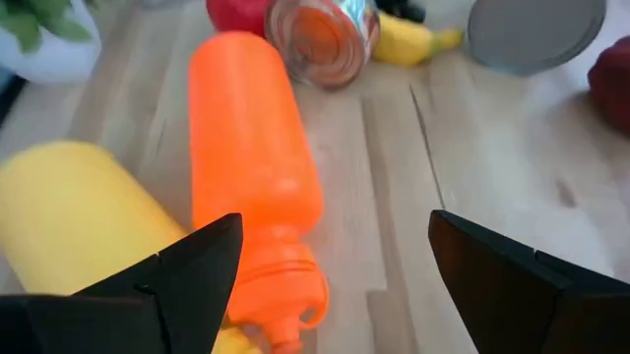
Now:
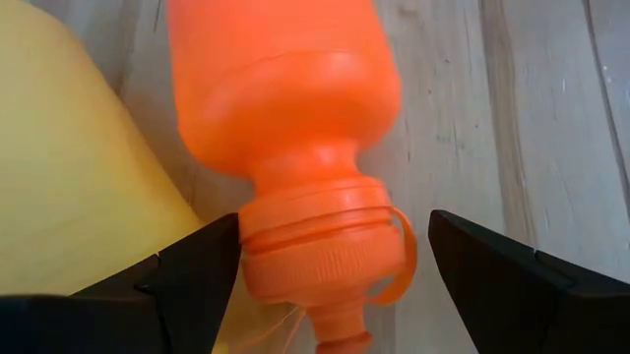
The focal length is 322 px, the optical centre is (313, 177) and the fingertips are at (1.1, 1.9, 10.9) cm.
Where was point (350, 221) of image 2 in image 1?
[289, 266]
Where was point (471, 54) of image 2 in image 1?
[362, 172]
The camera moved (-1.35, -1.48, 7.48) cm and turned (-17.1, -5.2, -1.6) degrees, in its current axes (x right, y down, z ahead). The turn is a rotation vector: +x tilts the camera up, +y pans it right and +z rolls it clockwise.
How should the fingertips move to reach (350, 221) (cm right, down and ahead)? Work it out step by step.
In image 1: (289, 266)
Lens distortion: small
With the camera's turn undone = (289, 266) rotated by (17.1, 5.2, 1.6) degrees = (318, 167)
Parallax in y = 167 - 221 = -54 px
Pixels from centre = 167 - 177 = -10 px
Depth = (focal length · move down - pixels from centre · move ahead) / parallax = (322 · (-1.48) - (-10) · 7.48) / (-54) = (-476.56 - (-74.8)) / (-54) = -401.76 / (-54) = 7.4 cm
Right of the camera = (x - centre x) · depth / focal length = (350 - 313) · 7.4 / 322 = 0.9 cm
Down from the camera = (y - centre y) · depth / focal length = (221 - 177) · 7.4 / 322 = 1.0 cm
From the fingertips = (right, down, depth) - fingertips = (0.9, 1.0, 7.4) - (1.1, 1.9, 10.9) = (-0.2, -0.9, -3.5) cm
Is that point where the fingertips would close? no
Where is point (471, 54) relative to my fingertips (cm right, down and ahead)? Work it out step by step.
In image 1: (362, 172)
Lens distortion: small
With the camera's turn undone = (362, 172) rotated by (17.1, 5.2, 1.6) degrees = (397, 73)
Parallax in x = 397 - 471 = -74 px
Pixels from centre = 397 - 313 = 84 px
Depth = (focal length · move right - pixels from centre · move ahead) / parallax = (322 · (-1.35) - 84 · 7.48) / (-74) = (-434.7 - 628.32) / (-74) = -1063.02 / (-74) = 14.4 cm
Right of the camera = (x - centre x) · depth / focal length = (471 - 313) · 14.4 / 322 = 7.1 cm
Down from the camera = (y - centre y) · depth / focal length = (54 - 177) · 14.4 / 322 = -5.5 cm
From the fingertips = (right, down, depth) - fingertips = (7.1, -5.5, 14.4) - (1.1, 1.9, 10.9) = (6.0, -7.4, 3.5) cm
Is that point where the fingertips would close? no
